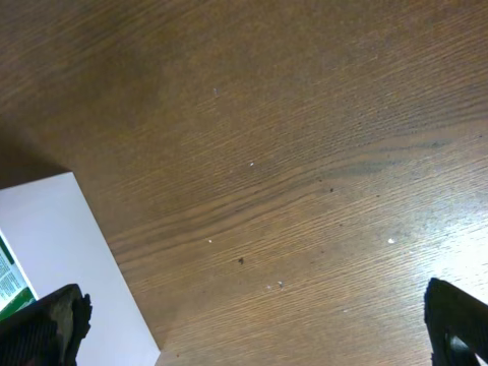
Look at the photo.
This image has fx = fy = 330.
Input: gripper has to go left to reach the box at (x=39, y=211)? Answer yes or no.
Output: yes
Input: fingertips to the box, forward component along the tool axis only (centimeters)?
Output: approx. 13.0 centimeters
